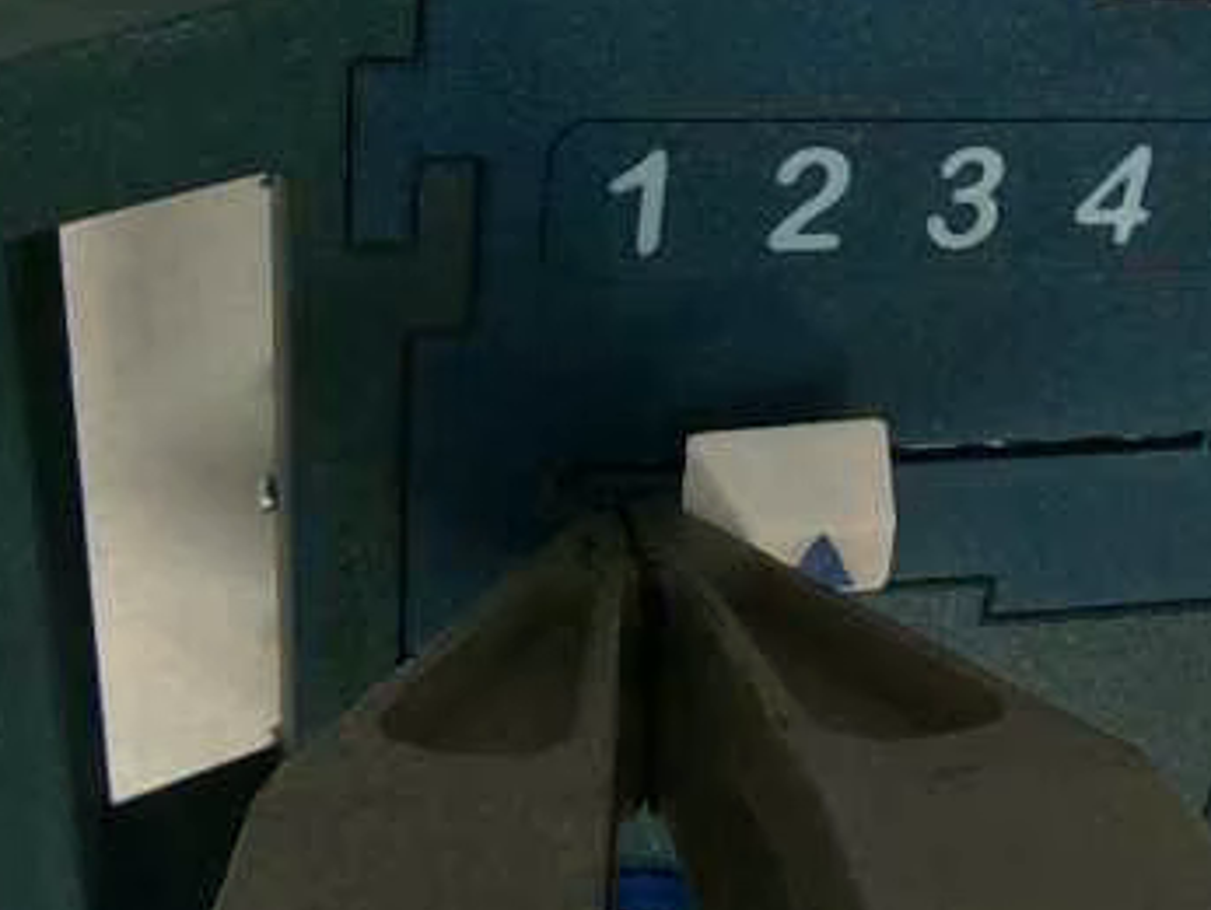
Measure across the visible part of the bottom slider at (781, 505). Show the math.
True span ≈ 1.9 cm
Edge pixels: (684, 505), (894, 505)
Span in pixels = 894 - 684 = 210 px
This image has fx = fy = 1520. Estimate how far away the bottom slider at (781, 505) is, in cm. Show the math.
Distance from the camera = focal length · true span / span in pixels = 1520 · 1.9 / 210 = 13.8 cm
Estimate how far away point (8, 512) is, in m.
0.134
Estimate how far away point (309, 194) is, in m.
0.124
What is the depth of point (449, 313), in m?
0.132
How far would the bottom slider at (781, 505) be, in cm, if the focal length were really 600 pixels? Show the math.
Distance from the camera = focal length · true span / span in pixels = 600 · 1.9 / 210 = 5.4 cm
